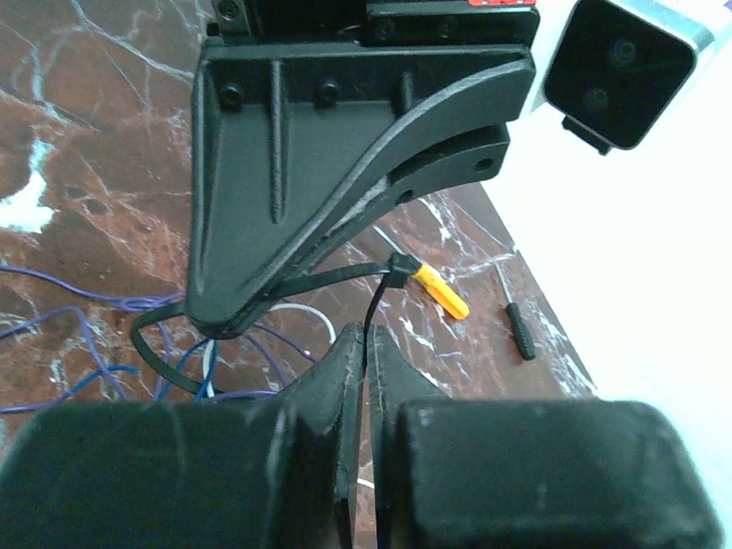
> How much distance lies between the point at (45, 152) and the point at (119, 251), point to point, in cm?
6.9 centimeters
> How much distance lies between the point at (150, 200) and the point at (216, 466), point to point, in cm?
27.7 centimeters
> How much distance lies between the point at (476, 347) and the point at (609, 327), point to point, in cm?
30.8 centimeters
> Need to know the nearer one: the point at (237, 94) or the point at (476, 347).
the point at (237, 94)
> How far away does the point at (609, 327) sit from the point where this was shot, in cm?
64.6 centimeters
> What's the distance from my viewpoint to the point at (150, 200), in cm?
27.5 centimeters
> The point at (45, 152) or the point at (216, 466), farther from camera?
the point at (45, 152)
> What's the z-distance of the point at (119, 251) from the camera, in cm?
24.3 centimeters
